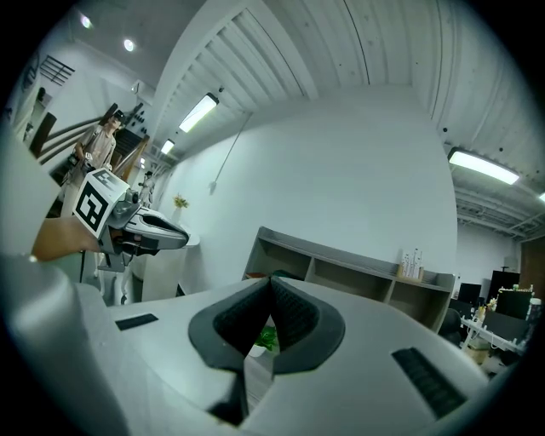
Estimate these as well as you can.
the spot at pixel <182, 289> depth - 3.9 ft
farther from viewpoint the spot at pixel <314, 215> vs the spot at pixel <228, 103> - The spot at pixel <228, 103>
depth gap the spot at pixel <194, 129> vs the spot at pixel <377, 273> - 6.9 ft
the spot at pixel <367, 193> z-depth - 1.9 ft
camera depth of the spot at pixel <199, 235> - 4.3 ft
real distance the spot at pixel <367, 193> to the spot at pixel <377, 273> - 1.3 ft
